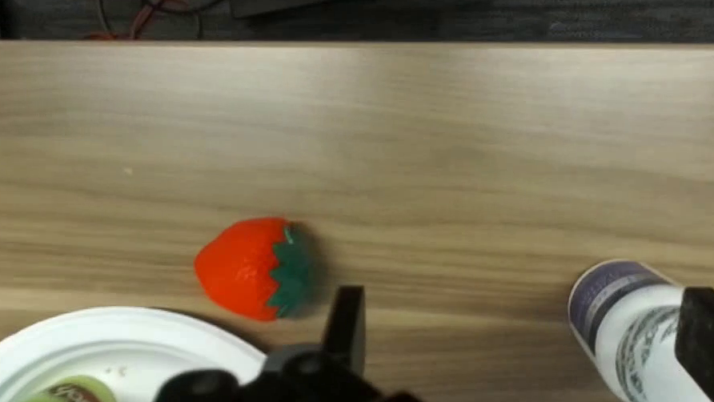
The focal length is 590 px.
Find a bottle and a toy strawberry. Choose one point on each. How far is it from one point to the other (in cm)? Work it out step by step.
Bottle: at (637, 344), depth ≈ 19.1 cm
Toy strawberry: at (242, 269), depth ≈ 24.0 cm
Gap in the image plane ≈ 14.4 cm
Depth gap = 24.0 − 19.1 = 4.9 cm
Straight-line distance = √(gap in the image plane² + depth gap²) = √(14.4² + 4.9²) = 15.2 cm
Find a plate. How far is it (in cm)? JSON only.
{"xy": [138, 327], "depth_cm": 27.0}
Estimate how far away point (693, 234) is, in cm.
26.6
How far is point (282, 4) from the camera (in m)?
1.274
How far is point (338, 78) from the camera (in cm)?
26.8
